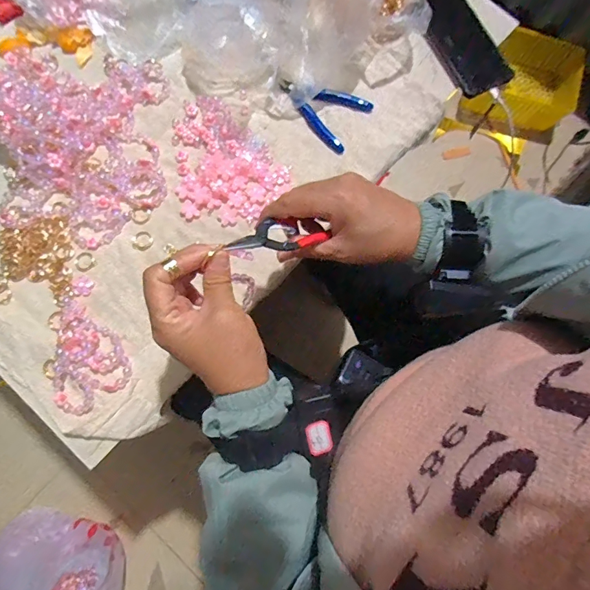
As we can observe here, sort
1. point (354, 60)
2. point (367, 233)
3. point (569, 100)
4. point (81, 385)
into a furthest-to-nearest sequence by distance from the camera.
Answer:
point (569, 100), point (354, 60), point (81, 385), point (367, 233)

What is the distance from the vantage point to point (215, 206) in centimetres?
48.2

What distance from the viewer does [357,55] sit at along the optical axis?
52.1 centimetres

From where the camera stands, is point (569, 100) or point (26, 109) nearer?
point (26, 109)

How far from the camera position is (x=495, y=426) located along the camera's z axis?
0.725 feet

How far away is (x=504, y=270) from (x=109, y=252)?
429 mm

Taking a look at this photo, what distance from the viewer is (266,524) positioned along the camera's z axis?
0.949 ft

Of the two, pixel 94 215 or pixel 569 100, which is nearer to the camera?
pixel 94 215

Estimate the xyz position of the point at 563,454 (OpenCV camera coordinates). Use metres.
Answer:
(0.122, 0.072, 0.179)

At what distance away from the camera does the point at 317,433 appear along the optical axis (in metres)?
0.322

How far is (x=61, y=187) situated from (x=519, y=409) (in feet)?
1.687

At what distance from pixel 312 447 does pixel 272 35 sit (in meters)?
0.477

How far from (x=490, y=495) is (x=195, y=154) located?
458 mm

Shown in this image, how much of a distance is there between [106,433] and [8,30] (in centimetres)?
52.9

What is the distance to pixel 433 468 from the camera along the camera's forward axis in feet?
0.774

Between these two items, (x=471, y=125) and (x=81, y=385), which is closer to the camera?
(x=81, y=385)

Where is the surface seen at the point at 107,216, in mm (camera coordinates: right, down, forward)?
(-226, -95, 473)

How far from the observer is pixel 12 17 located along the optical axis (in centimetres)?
50.6

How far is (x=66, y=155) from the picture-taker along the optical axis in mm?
464

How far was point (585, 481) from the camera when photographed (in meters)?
0.161

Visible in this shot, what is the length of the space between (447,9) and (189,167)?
0.423m

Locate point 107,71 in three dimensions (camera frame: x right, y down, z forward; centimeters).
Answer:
(-24.3, -29.0, 51.1)

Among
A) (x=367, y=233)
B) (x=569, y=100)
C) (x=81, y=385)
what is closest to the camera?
(x=367, y=233)
